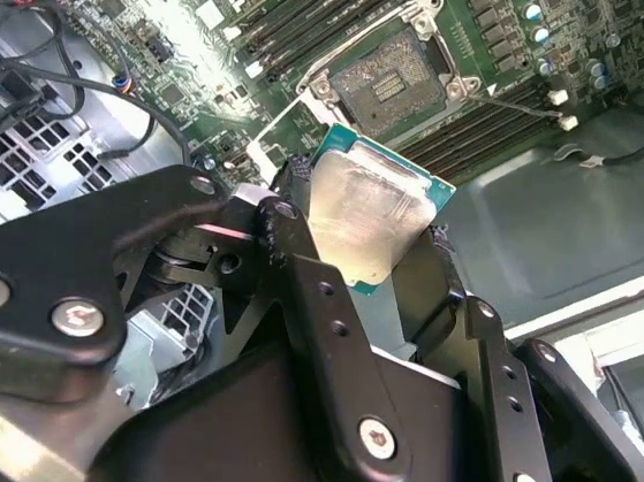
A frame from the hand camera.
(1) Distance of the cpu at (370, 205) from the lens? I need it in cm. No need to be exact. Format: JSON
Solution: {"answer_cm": 14}
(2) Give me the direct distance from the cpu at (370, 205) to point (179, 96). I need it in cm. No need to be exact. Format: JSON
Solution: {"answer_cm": 21}
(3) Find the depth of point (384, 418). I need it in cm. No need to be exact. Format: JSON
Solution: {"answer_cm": 7}
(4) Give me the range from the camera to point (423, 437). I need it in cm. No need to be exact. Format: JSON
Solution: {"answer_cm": 7}
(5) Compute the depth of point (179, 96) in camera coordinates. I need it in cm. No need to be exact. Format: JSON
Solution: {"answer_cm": 30}
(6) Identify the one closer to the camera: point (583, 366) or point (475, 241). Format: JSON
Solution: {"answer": "point (475, 241)"}
